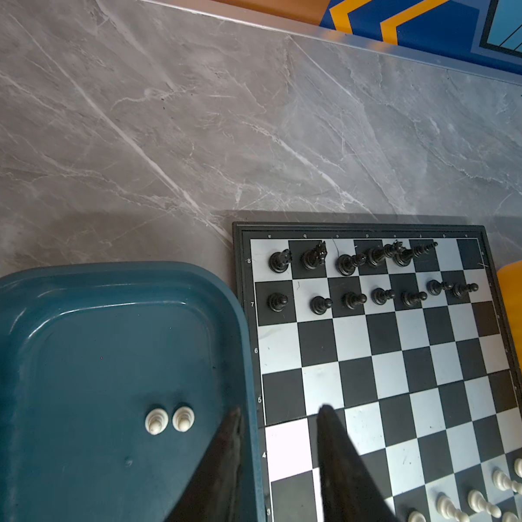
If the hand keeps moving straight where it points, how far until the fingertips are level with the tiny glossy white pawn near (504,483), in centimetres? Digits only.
9.6
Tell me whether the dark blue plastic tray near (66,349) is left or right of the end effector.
left
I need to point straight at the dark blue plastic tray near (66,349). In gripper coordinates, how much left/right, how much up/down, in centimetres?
left 15.4 / down 6.5
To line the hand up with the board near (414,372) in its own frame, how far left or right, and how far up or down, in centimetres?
right 13.3 / down 13.6
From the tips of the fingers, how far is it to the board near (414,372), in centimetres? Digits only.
23.9
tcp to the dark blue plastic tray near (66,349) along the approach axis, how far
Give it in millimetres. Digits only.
103
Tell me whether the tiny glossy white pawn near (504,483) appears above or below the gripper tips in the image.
below
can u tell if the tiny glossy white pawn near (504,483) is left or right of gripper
right
